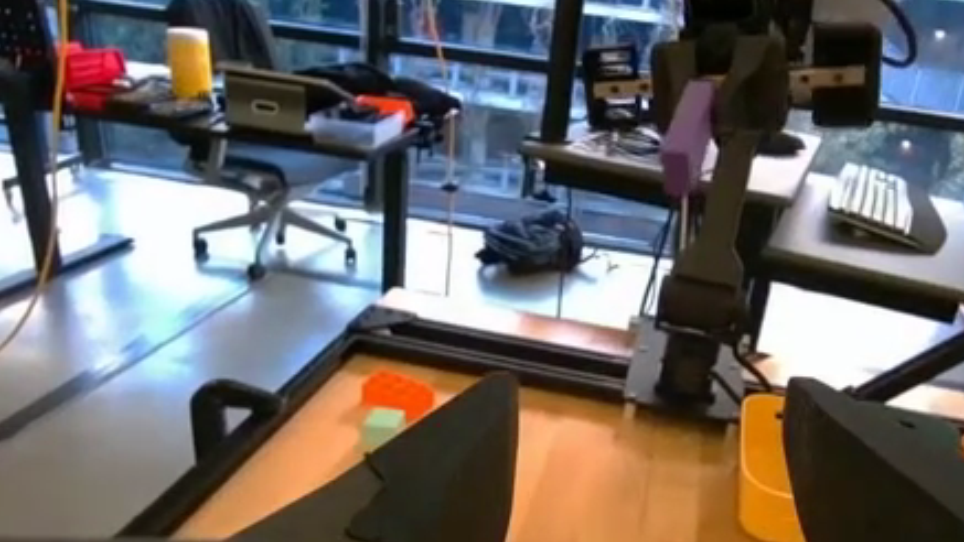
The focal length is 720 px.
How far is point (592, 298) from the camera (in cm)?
303.6
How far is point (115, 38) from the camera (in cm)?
353.3
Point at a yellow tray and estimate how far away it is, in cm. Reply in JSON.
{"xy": [762, 430], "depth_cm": 69.1}
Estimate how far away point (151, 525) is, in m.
0.521
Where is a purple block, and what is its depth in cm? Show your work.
Location: (687, 135)
Endpoints: (672, 194), (703, 79)
Size in the image = sqrt((703 - 672)**2 + (194 - 79)**2) = 119 px
Actual size ~ 7.9 cm
Depth = focal length * actual size / size in the image = 720 * 7.9 / 119 = 47.8 cm
